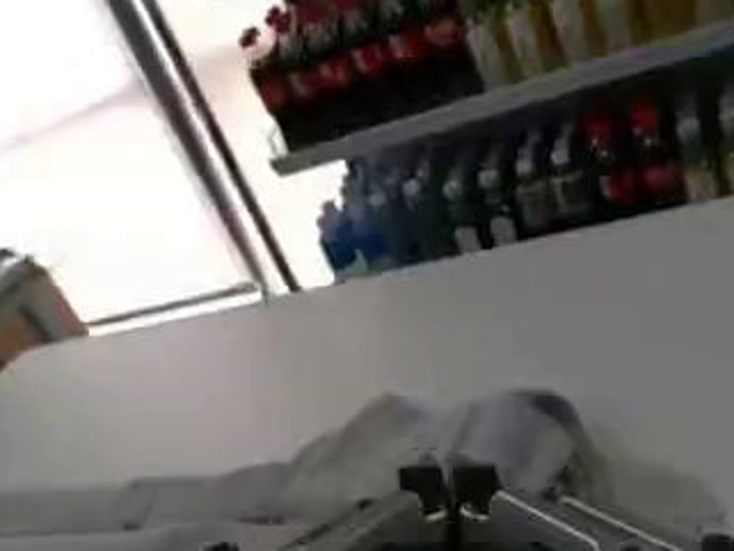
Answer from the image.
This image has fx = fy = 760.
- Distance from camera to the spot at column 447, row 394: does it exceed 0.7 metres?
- no
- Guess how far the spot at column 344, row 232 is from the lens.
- 1.59 metres.
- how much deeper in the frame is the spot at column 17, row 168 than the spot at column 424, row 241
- Roughly 1.23 metres.
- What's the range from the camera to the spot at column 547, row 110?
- Estimated at 1.50 metres.
